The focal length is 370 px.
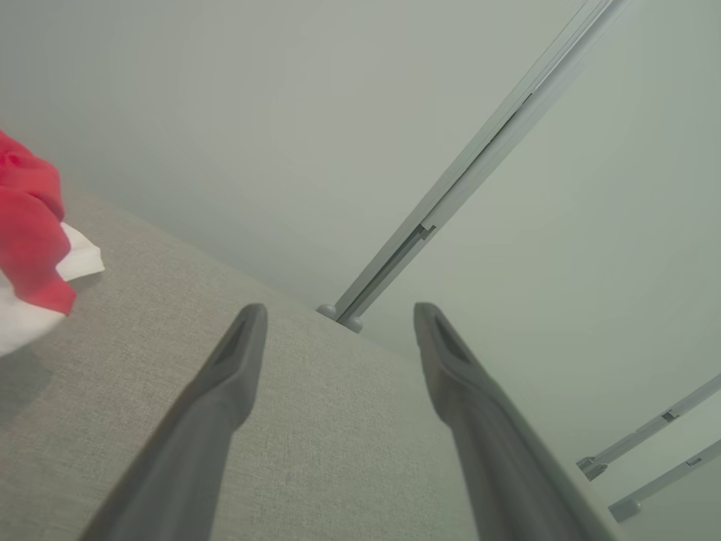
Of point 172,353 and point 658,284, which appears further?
point 658,284

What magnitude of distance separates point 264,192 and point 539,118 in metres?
0.490

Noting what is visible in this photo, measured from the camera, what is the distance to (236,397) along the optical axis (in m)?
0.081

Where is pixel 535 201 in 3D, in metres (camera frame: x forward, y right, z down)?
(0.717, 0.332, -0.131)

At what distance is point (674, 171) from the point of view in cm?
71.0

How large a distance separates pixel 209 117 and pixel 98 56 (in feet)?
0.561

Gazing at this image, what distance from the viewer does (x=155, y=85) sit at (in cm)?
54.7

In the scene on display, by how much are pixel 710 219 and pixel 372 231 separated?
70.8 cm

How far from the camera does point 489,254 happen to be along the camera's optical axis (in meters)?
0.760

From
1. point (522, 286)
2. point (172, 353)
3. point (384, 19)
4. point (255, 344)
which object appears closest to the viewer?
point (255, 344)

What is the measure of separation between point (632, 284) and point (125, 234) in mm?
964

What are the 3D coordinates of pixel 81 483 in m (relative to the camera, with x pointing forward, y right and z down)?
(0.166, -0.137, 0.104)

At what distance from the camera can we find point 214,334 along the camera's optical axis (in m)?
0.303

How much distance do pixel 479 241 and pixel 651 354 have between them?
2.000 ft

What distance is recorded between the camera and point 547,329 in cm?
86.7

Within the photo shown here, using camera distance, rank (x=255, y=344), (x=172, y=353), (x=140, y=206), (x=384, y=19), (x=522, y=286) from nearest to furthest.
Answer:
1. (x=255, y=344)
2. (x=172, y=353)
3. (x=384, y=19)
4. (x=140, y=206)
5. (x=522, y=286)

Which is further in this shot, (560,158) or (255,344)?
(560,158)

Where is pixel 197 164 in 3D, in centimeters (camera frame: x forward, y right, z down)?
(60.7, -27.1, -17.7)

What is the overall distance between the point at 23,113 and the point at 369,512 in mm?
729

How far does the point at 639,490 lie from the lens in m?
1.037

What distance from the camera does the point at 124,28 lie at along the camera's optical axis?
0.509m

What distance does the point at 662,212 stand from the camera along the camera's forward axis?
2.461ft

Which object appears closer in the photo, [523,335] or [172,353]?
[172,353]
